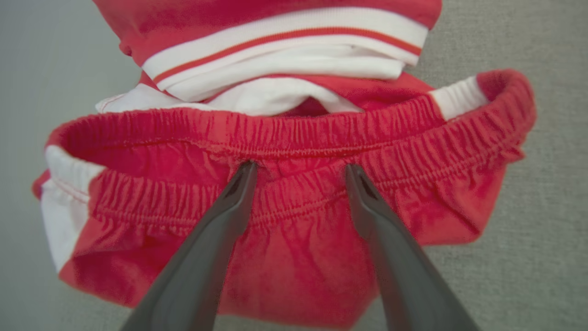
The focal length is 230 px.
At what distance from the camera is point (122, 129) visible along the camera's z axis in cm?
11.0

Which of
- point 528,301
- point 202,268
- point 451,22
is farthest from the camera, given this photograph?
point 451,22

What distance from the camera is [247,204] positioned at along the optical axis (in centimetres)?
8.6

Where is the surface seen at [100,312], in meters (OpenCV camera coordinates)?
(-0.114, 0.091, 0.125)

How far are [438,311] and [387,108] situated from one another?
76mm

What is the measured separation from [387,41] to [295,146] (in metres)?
0.06

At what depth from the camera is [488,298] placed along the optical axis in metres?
0.09

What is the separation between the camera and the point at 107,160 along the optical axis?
111mm

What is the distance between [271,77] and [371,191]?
0.219 ft

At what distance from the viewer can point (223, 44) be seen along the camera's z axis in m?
0.10

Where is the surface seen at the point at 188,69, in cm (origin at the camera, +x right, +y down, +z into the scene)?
(-5.2, -4.4, 10.9)

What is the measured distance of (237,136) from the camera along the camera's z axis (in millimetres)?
105

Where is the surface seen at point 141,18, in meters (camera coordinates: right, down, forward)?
(-0.077, -0.071, 0.110)

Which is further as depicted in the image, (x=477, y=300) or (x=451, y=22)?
(x=451, y=22)

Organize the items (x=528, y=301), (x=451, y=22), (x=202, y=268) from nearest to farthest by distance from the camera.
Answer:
(x=202, y=268)
(x=528, y=301)
(x=451, y=22)

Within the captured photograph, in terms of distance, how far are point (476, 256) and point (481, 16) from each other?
14.3 centimetres

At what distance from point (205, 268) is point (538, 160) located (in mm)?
149

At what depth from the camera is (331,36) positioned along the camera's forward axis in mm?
96

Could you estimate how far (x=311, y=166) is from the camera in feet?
0.35

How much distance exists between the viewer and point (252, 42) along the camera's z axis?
102mm

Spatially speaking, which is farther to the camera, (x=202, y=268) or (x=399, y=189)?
(x=399, y=189)

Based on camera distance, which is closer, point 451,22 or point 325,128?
point 325,128

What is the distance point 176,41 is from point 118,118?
4.8 centimetres
